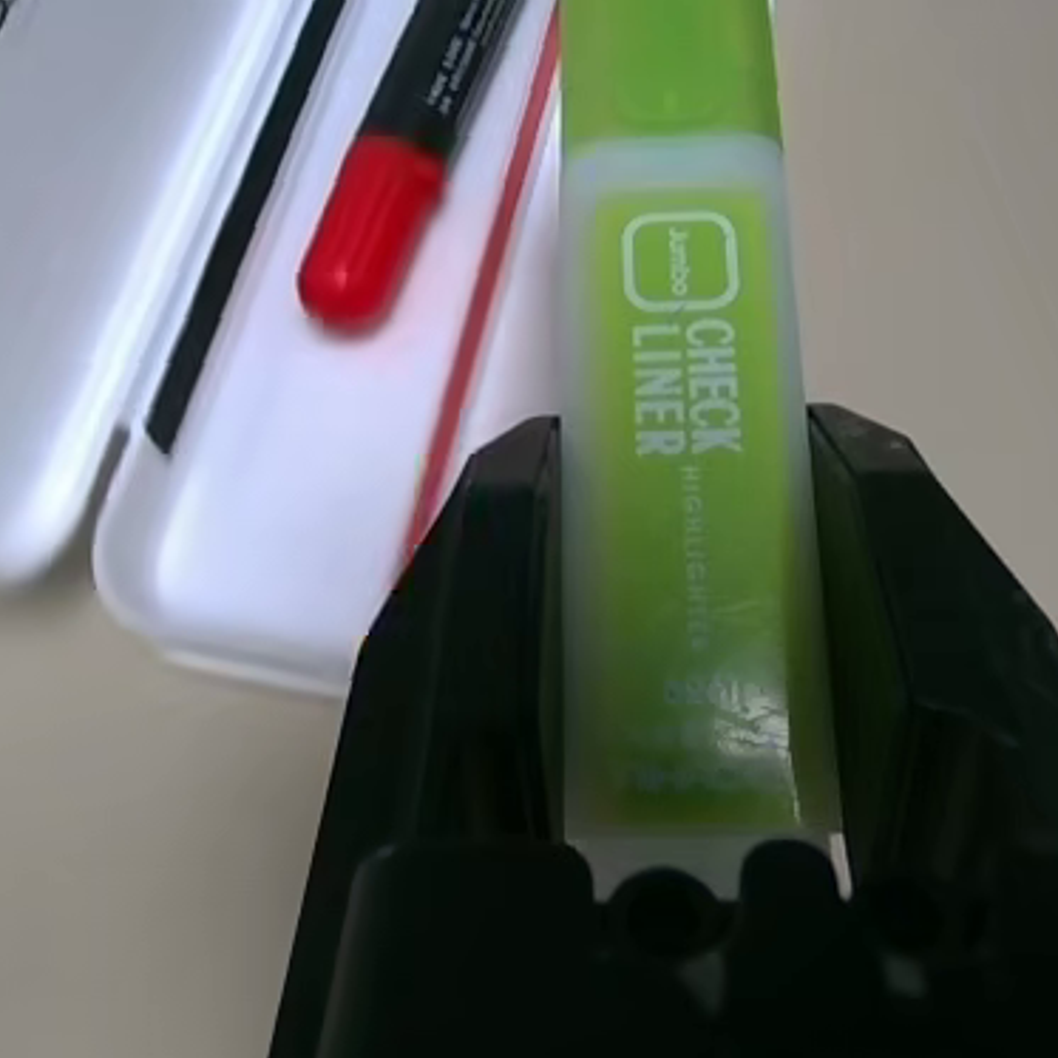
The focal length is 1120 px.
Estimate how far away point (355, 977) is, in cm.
5.9
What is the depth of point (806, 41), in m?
0.22
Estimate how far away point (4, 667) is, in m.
0.18
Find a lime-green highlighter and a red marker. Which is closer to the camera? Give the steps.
Lime-green highlighter: pixel (699, 747), depth ≈ 9.7 cm
Red marker: pixel (390, 180), depth ≈ 19.2 cm
Depths: 9.7 < 19.2
Answer: lime-green highlighter
